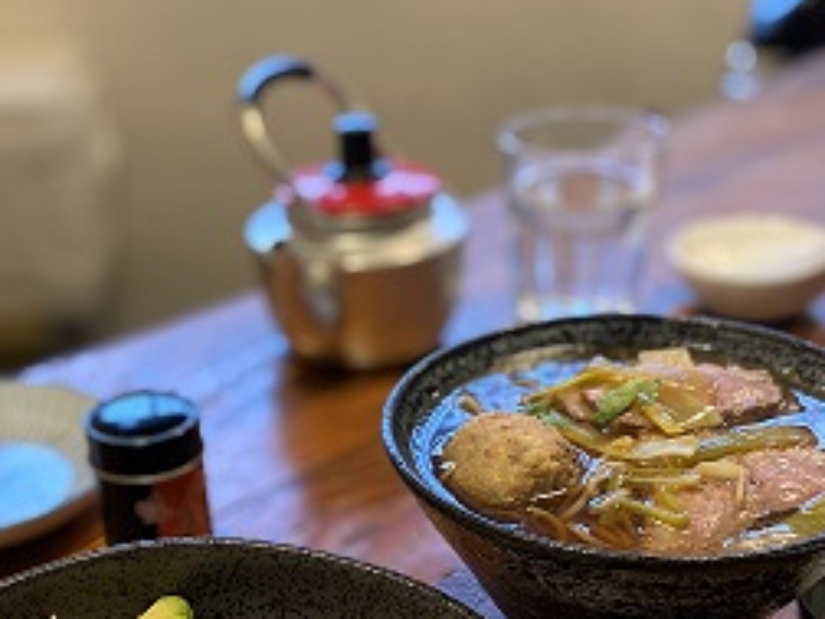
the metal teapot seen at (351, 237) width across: 10.7 centimetres
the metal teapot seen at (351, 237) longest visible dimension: 17.3 centimetres
